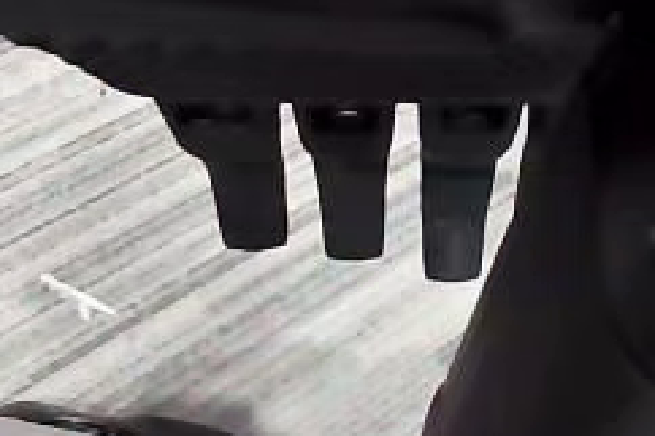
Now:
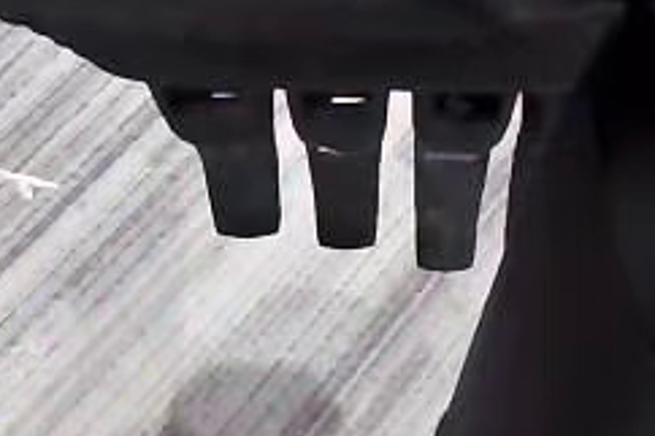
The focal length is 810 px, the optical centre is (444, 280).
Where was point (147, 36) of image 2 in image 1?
on the gripper
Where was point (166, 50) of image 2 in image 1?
on the gripper
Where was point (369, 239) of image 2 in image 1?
on the gripper
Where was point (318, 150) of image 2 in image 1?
on the gripper
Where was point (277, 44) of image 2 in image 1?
on the gripper
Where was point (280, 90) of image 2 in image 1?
on the gripper
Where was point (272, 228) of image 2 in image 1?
on the gripper
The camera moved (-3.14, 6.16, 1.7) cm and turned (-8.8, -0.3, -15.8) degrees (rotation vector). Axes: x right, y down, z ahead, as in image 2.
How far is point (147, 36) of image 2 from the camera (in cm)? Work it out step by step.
In image 1: it moves with the camera, so can't triangulate
Depth by eye ≈ 5.3 cm
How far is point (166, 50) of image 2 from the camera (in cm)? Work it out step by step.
In image 1: it moves with the camera, so can't triangulate
Depth by eye ≈ 5.4 cm
